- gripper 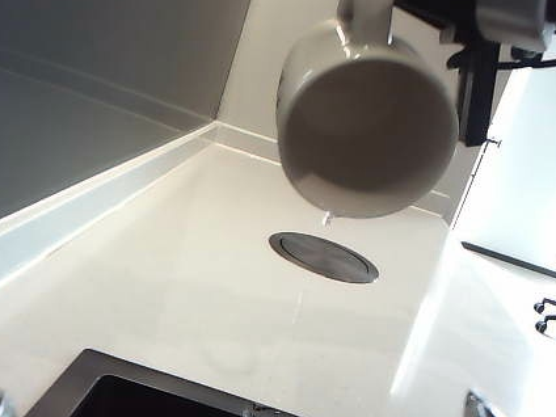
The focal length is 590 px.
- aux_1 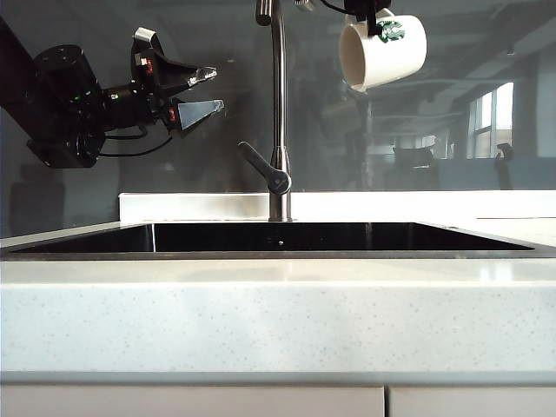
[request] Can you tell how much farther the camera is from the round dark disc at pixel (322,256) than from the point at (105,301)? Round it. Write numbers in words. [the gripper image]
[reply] twenty-nine centimetres
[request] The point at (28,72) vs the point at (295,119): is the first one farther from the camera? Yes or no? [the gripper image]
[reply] yes
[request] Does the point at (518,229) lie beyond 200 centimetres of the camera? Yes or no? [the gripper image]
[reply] yes
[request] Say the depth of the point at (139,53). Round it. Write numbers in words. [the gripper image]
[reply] seventy-four centimetres
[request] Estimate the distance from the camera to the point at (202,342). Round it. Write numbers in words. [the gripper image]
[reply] fifty-four centimetres
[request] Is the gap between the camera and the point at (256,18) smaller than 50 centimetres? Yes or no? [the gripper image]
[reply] no
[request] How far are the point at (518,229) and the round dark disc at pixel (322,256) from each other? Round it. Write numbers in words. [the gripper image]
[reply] three hundred thirty centimetres
